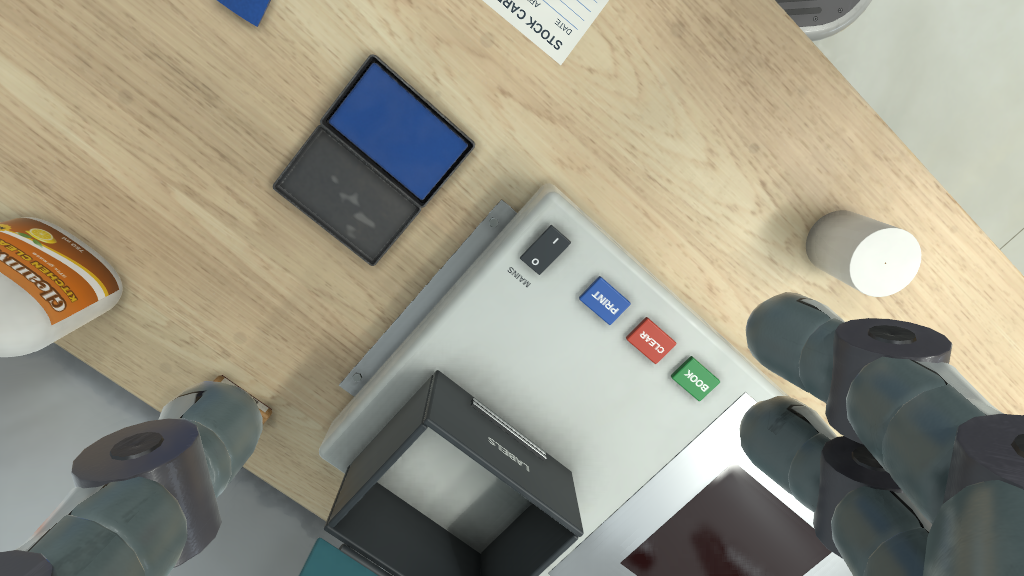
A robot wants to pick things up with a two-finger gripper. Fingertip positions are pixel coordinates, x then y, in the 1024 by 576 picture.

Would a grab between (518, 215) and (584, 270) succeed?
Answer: Yes

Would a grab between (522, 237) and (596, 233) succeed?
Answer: No

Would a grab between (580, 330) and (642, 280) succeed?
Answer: Yes

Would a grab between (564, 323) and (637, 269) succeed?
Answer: Yes

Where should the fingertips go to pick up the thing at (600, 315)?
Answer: [[581, 317], [620, 276]]

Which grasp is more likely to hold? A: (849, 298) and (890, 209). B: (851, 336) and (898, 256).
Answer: A

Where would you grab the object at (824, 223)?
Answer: [[838, 293], [889, 210]]

